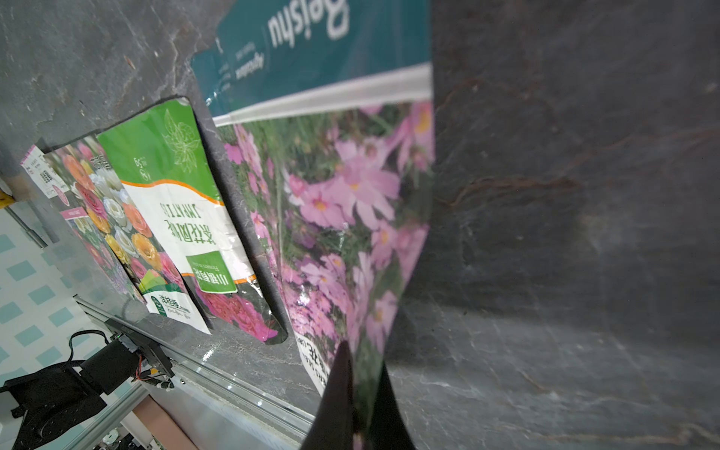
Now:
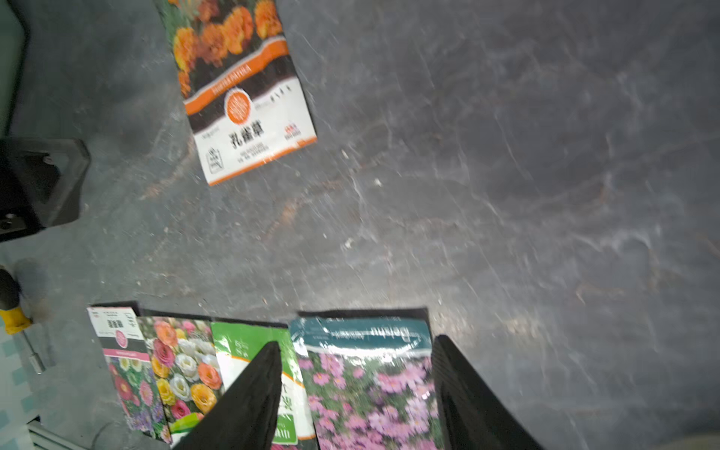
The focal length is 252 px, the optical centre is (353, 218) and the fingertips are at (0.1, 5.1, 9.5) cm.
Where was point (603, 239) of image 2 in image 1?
out of view
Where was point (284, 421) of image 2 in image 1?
[216, 262]
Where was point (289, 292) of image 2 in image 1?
[148, 23]
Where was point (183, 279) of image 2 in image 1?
[50, 75]
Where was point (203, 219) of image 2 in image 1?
out of view
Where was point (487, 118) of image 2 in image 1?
out of view
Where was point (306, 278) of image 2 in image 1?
out of view
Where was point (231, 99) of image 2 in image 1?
out of view
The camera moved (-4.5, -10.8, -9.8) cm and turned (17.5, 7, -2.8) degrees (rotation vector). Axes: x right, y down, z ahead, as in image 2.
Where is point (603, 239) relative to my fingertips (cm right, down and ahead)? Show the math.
Match in image 1: out of view, so can't triangulate
Estimated depth ≈ 13.3 cm
Right of the camera = (x − centre x) × depth ÷ focal length = (603 − 353) × 13.3 ÷ 252 = 13.2 cm
Down from the camera = (y − centre y) × depth ÷ focal length = (239 − 218) × 13.3 ÷ 252 = 1.1 cm
Offset = (right, down, depth) − fingertips = (13.2, 1.1, 13.3) − (0.1, 5.1, 9.5) = (13.1, -4.0, 3.8) cm
Between the fingers? no
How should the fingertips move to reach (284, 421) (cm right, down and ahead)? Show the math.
Match in image 1: (216, 262)
Lens distortion: small
Corrected for the turn = (216, 262) rotated by (-17.5, -7, 2.8) degrees = (150, 347)
Disparity in x = 150 − 284 = -134 px
Pixels from centre = 150 − 353 = -203 px
Depth = (focal length × move right − pixels from centre × move ahead) ÷ disparity = (252 × (-4.5) − (-203) × (-9.8)) ÷ (-134) = (-1134 − 1989.4) ÷ (-134) = -3123.4 ÷ (-134) = 23.3 cm
Right of the camera ≈ -6.4 cm
Down from the camera ≈ 17.5 cm
Offset = (right, down, depth) − fingertips = (-6.4, 17.5, 23.3) − (0.1, 5.1, 9.5) = (-6.5, 12.4, 13.8) cm
Between the fingers? no
